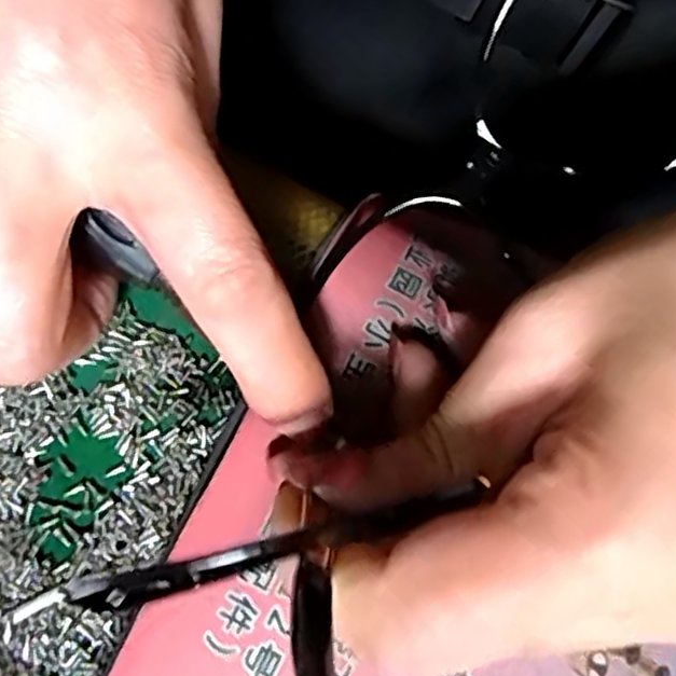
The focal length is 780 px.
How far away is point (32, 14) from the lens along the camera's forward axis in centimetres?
12.8

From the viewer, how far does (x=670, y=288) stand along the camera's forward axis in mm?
141

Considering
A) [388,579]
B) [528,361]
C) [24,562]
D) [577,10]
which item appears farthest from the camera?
[577,10]

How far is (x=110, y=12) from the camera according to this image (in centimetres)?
13.3

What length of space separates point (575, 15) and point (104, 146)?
21.1 cm

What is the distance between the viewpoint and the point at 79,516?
0.616ft

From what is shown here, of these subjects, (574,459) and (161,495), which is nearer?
(574,459)

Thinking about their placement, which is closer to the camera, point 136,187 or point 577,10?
point 136,187

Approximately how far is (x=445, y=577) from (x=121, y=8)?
0.111 meters

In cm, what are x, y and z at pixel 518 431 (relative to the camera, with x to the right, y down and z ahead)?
(3.5, 1.8, 15.5)

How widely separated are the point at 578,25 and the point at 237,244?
20.3cm

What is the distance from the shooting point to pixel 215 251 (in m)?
0.141

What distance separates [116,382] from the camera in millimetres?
194

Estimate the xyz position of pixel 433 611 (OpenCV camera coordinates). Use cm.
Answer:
(1.4, 4.1, 12.3)

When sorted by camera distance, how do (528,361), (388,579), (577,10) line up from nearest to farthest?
(388,579) < (528,361) < (577,10)

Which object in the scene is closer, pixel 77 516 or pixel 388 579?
pixel 388 579

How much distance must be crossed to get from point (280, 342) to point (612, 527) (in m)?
0.066

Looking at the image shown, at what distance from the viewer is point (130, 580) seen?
0.603 ft

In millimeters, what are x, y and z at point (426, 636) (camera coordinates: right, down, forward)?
(13, 45, 123)

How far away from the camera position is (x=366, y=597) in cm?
12.7

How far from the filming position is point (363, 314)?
196 millimetres

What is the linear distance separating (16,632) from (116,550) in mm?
28

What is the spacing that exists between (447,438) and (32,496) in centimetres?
10.1
